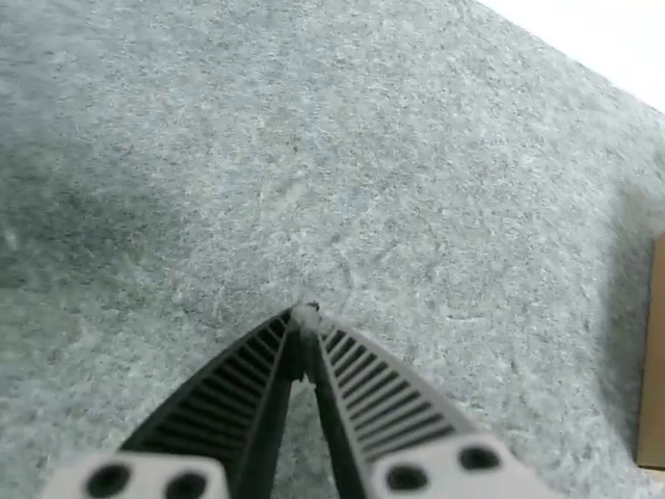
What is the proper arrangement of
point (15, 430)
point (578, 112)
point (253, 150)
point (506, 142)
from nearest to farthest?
1. point (15, 430)
2. point (253, 150)
3. point (506, 142)
4. point (578, 112)

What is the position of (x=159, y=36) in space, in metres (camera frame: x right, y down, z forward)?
(-0.093, -0.115, 0.255)

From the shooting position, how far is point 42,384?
0.181 m

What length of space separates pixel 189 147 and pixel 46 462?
148 mm

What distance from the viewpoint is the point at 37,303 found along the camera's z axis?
0.190m

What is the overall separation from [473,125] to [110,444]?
0.857 ft

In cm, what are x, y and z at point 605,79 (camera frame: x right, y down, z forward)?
(20.8, -12.8, 35.6)

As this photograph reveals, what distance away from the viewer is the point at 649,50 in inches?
12.92

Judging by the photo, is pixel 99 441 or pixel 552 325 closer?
pixel 99 441

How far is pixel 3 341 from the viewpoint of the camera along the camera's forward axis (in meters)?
0.182

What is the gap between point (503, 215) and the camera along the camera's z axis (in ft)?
0.912

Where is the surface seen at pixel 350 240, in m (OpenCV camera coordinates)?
(0.010, -0.004, 0.242)

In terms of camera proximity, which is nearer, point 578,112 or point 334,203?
point 334,203

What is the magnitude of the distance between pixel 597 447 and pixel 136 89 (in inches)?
11.68

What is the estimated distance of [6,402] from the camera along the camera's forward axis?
175mm

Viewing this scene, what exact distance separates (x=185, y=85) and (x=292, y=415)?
6.89 inches

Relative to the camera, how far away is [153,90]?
0.791ft

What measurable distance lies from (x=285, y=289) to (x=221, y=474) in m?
0.149

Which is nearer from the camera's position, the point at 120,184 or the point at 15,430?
the point at 15,430

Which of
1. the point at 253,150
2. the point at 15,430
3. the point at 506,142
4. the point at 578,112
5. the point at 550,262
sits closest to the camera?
the point at 15,430

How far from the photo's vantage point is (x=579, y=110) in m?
0.334

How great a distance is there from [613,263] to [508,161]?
0.089 m

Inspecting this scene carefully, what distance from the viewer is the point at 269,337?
118mm
